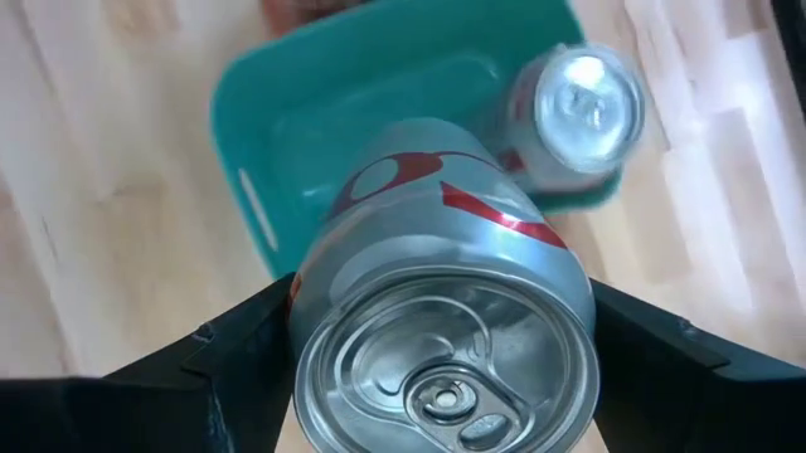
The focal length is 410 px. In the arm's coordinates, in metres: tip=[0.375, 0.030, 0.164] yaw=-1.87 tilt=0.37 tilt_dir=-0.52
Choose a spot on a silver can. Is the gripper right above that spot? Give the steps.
Silver can: pixel (441, 316)
Where the gripper would land: (442, 295)
Offset right in the image ≈ -0.008 m
Offset up in the image ≈ 0.004 m
Image right, in the arm's axes = (cos(yaw), sin(yaw)) = (cos(-1.87), sin(-1.87)) = (-0.295, -0.956)
Image up, in the arm's axes = (-sin(yaw), cos(yaw)) = (0.956, -0.295)
Move = offset right × image right + offset up × image up = -0.008 × (-0.295, -0.956) + 0.004 × (0.956, -0.295) = (0.006, 0.006) m
Target = tip + move = (0.375, 0.030) + (0.006, 0.006) = (0.381, 0.036) m
Length of the move = √(0.006² + 0.006²) = 0.008 m
Lined up (within 0.02 m)? 0.008 < 0.02, so yes
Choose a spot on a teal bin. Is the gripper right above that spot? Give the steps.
Teal bin: pixel (316, 115)
Where the gripper would land: (442, 295)
Offset right in the image ≈ -0.055 m
Offset up in the image ≈ 0.093 m
Image right, in the arm's axes = (cos(yaw), sin(yaw)) = (cos(-1.87), sin(-1.87)) = (-0.295, -0.956)
Image up, in the arm's axes = (-sin(yaw), cos(yaw)) = (0.956, -0.295)
Move = offset right × image right + offset up × image up = -0.055 × (-0.295, -0.956) + 0.093 × (0.956, -0.295) = (0.105, 0.025) m
Target = tip + move = (0.375, 0.030) + (0.105, 0.025) = (0.480, 0.055) m
Length of the move = √(0.105² + 0.025²) = 0.108 m
Lined up (within 0.02 m)? 0.108 ≥ 0.02, so no
